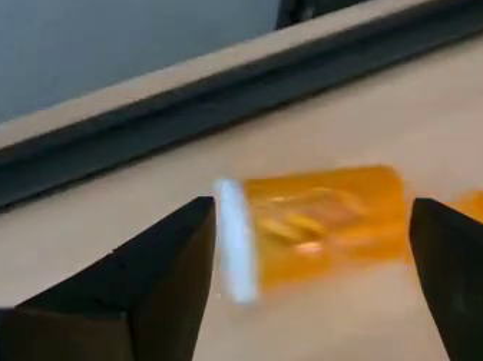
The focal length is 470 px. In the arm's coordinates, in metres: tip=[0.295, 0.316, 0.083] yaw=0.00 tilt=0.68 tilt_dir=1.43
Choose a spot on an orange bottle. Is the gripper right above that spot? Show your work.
Orange bottle: at (313, 225)
Going straight down, the gripper lands at: (286, 246)
Error right in the picture ≈ 0.009 m
Error up in the picture ≈ 0.007 m
Picture right, in the arm's axes = (cos(yaw), sin(yaw)) = (cos(0.00), sin(0.00)) = (1.000, 0.000)
Picture up, in the arm's axes = (-sin(yaw), cos(yaw)) = (0.000, 1.000)
Move = error right × picture right + error up × picture up = 0.009 × (1.000, 0.000) + 0.007 × (0.000, 1.000) = (0.009, 0.007) m
Goal = tip + move = (0.295, 0.316) + (0.009, 0.007) = (0.304, 0.323) m
Distance to move = √(0.009² + 0.007²) = 0.011 m
Lined up (within 0.02 m)? 0.011 < 0.02, so yes
